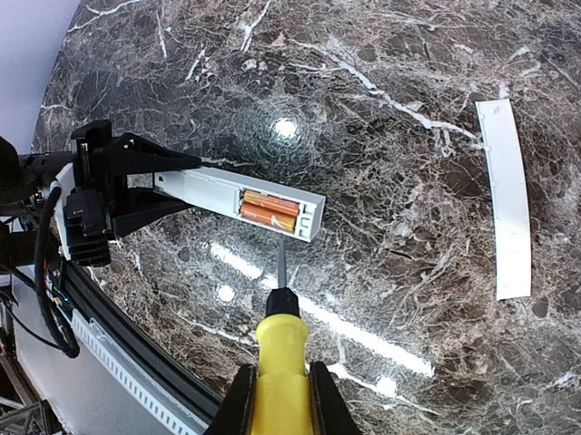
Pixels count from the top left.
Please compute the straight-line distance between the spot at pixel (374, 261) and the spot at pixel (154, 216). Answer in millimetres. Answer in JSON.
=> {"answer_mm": 180}
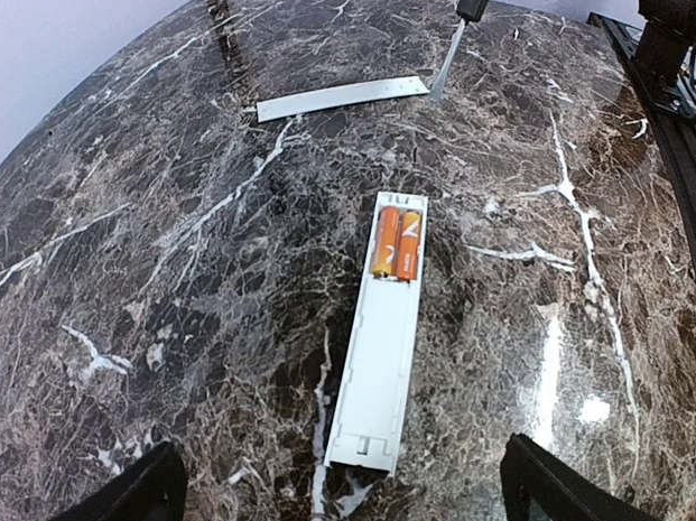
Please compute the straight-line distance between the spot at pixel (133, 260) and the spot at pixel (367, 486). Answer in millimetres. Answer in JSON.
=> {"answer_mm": 199}
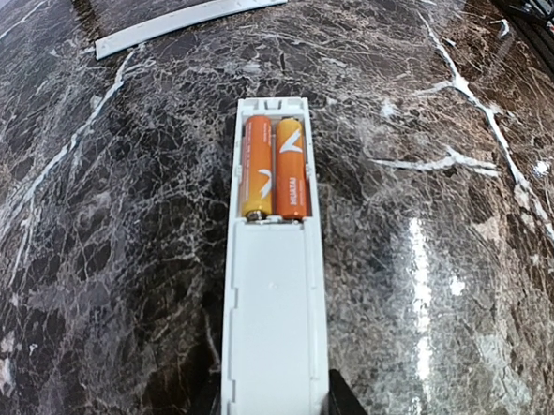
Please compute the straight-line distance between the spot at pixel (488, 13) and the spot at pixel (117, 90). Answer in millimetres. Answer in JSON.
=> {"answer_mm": 351}
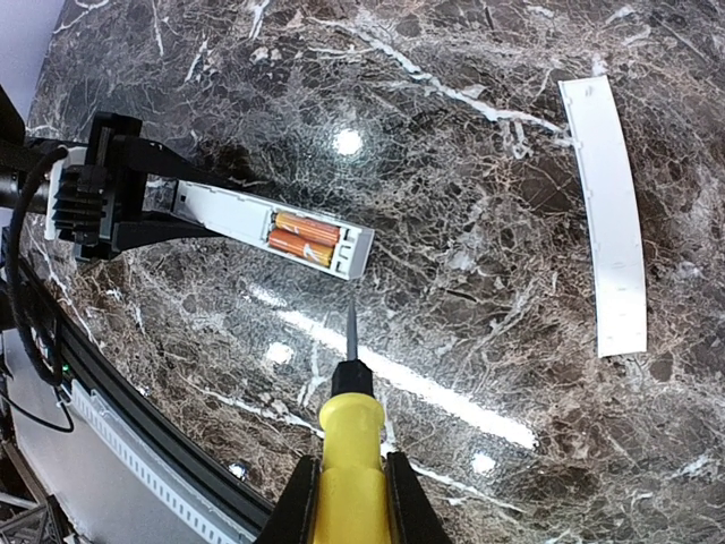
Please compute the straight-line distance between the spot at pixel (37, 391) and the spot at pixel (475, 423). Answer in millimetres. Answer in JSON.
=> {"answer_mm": 671}
